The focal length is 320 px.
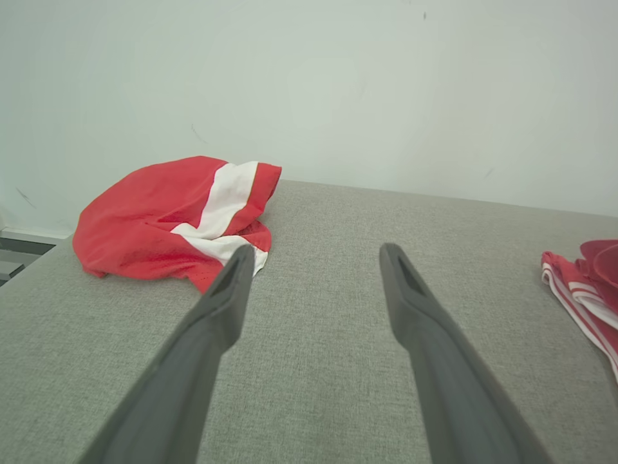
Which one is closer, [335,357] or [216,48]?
[335,357]

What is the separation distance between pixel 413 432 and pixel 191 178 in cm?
28.5

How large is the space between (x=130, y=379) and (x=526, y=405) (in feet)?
0.83

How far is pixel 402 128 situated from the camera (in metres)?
0.58

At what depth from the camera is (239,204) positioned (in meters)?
0.31

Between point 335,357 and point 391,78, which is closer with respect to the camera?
point 335,357

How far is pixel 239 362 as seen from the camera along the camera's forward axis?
205mm

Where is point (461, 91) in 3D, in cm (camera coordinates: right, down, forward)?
(26.4, -24.4, 54.1)

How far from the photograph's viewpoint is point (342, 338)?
0.22 m

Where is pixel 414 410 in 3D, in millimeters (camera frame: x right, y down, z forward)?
(64, 108, 182)

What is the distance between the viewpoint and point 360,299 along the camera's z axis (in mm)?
252

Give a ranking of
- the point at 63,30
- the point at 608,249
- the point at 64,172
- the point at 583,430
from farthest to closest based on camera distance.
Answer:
the point at 64,172 > the point at 63,30 > the point at 608,249 > the point at 583,430

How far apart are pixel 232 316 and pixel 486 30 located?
0.62 m

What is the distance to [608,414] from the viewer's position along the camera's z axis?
0.595 ft

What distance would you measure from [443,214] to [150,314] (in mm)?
341

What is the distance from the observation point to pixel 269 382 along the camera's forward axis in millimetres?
195

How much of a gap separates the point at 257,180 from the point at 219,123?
35.7cm

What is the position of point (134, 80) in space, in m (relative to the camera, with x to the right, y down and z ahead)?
(-0.328, -0.284, 0.589)

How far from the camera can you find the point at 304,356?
0.21m

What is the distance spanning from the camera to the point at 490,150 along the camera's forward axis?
579 millimetres

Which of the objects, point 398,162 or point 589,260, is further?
point 398,162

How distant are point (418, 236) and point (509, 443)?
0.30m

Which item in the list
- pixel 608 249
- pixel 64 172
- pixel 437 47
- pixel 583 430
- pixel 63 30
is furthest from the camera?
pixel 64 172
